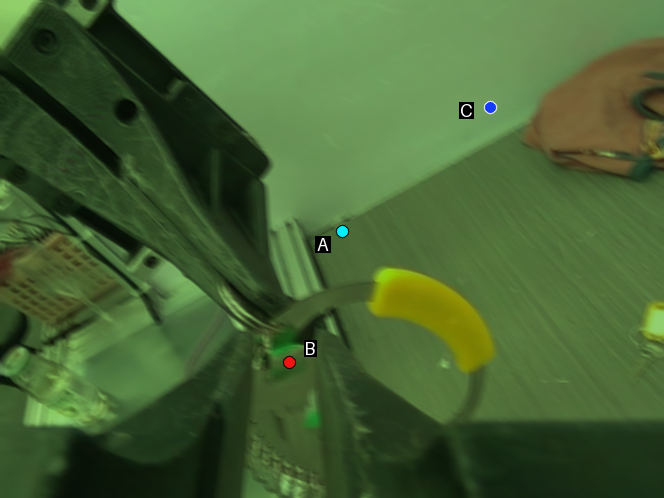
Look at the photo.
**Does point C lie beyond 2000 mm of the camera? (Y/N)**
N

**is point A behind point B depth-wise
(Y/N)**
Y

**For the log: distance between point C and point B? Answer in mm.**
797

